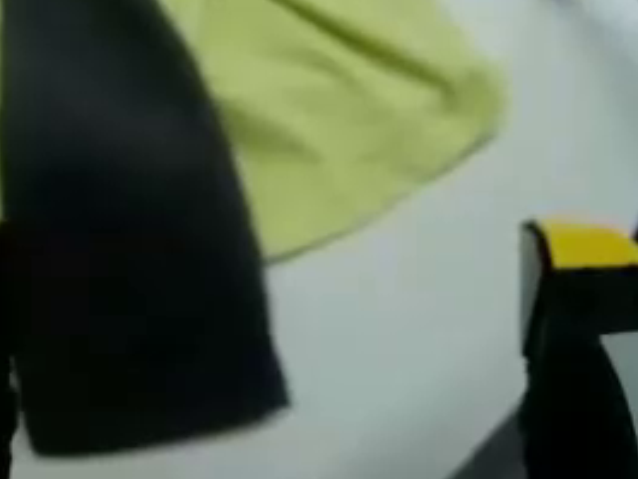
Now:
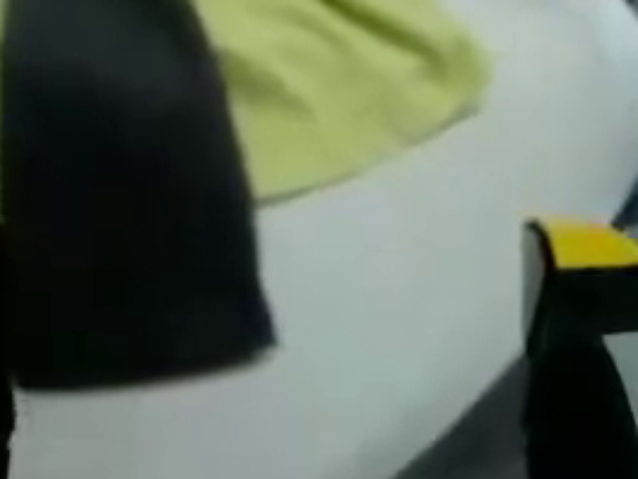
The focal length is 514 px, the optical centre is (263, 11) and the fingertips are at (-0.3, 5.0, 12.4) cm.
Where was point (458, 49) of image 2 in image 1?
[473, 78]
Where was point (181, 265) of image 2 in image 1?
[191, 333]
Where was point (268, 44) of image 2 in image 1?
[274, 88]
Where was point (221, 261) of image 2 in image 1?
[231, 326]
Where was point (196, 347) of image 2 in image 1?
[207, 411]
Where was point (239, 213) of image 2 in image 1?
[248, 273]
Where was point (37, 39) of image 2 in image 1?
[32, 102]
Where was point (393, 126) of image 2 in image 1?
[406, 165]
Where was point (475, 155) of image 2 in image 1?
[490, 186]
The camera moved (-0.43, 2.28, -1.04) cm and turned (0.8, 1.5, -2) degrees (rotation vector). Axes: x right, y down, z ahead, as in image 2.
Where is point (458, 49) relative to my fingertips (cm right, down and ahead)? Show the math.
Match in image 1: (473, 78)
Lens distortion: significant, but it mostly cancels in the depth
Corrected for the turn = (473, 78) rotated by (-0.8, -1.5, 2) degrees = (455, 92)
Parallax in y = 92 - 49 = 43 px
Pixels from centre = 92 - 11 = 81 px
Depth = (focal length * move down - pixels from centre * move ahead) / parallax = (514 * 2.28 - 81 * (-1.04)) / 43 = (1171.92 - (-84.24)) / 43 = 1256.16 / 43 = 29.2 cm
Right of the camera ~ 11.7 cm
Down from the camera ~ 2.2 cm
Offset = (right, down, depth) - fingertips = (11.7, 2.2, 29.2) - (-0.3, 5.0, 12.4) = (12.0, -2.8, 16.8) cm
If I closed now, would that point be between the fingertips? no
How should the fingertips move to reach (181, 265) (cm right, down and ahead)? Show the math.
Match in image 1: (191, 333)
Lens distortion: too large to triangulate
Estimated depth ~ 14.9 cm
Right of the camera ~ -2.6 cm
Down from the camera ~ 8.2 cm
Offset = (right, down, depth) - fingertips = (-2.6, 8.2, 14.9) - (-0.3, 5.0, 12.4) = (-2.3, 3.2, 2.5) cm
If I closed now, would that point be between the fingertips? no
